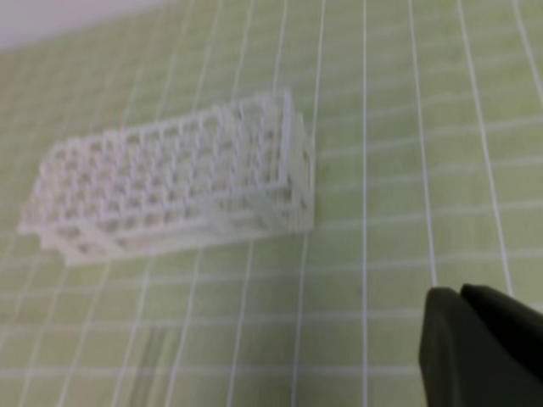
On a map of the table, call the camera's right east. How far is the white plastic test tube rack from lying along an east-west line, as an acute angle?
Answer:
6°
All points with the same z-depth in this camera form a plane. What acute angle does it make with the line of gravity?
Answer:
48°
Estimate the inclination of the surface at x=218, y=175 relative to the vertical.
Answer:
86°
